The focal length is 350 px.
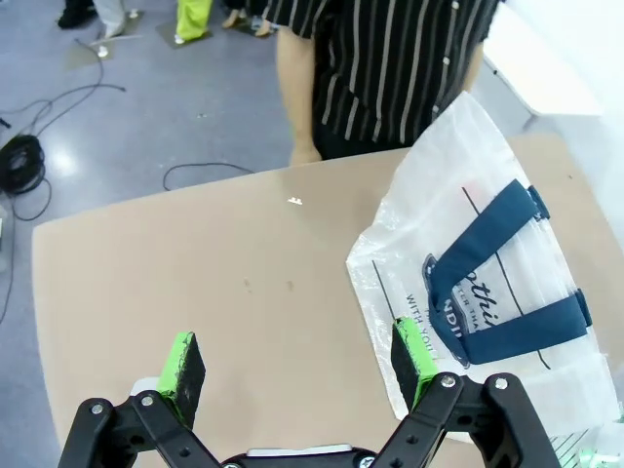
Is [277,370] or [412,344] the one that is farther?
[277,370]

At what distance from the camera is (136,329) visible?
417 mm

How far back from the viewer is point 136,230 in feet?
1.557

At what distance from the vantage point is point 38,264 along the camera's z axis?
41.9 centimetres

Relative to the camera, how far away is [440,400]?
0.085m

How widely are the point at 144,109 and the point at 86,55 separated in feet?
2.766

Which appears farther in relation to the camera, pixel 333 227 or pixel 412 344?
pixel 333 227

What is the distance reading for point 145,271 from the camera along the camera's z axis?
452mm

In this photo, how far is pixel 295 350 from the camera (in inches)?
17.48

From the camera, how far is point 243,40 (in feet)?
6.749

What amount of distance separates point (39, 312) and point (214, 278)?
27.4cm

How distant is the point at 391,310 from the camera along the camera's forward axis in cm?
49.0

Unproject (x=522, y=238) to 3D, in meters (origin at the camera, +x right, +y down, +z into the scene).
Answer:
(0.197, -0.001, 0.290)

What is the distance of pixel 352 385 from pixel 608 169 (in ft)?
4.746

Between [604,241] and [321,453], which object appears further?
[604,241]

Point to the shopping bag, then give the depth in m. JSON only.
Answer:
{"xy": [459, 175], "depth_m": 0.359}

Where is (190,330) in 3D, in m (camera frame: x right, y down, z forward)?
(-0.161, 0.121, 0.442)

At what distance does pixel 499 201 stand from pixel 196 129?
5.400ft
